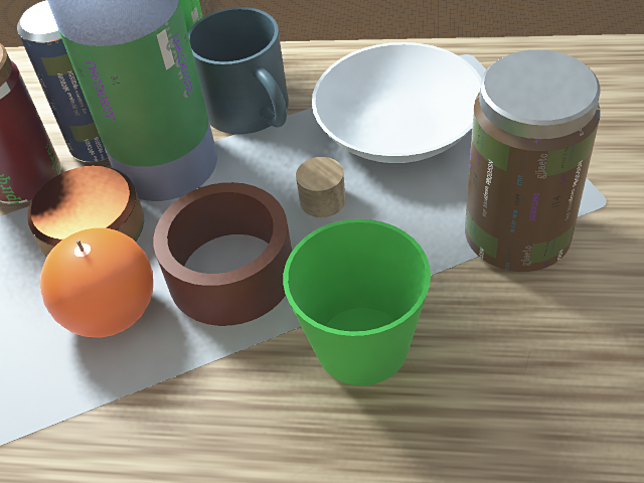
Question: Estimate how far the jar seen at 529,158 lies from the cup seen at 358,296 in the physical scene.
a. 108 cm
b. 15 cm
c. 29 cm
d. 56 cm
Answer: b. 15 cm

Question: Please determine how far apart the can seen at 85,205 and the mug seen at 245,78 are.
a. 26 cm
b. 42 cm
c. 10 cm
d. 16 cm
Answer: d. 16 cm

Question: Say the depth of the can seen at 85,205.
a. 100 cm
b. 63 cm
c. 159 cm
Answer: b. 63 cm

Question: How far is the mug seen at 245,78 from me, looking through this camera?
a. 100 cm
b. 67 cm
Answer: b. 67 cm

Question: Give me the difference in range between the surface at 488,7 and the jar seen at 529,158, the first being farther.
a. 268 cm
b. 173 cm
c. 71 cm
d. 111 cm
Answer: b. 173 cm

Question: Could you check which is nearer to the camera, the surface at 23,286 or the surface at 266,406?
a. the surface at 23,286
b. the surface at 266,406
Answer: b. the surface at 266,406

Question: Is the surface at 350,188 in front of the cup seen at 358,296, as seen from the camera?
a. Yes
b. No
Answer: b. No

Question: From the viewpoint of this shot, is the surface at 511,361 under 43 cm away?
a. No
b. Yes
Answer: a. No

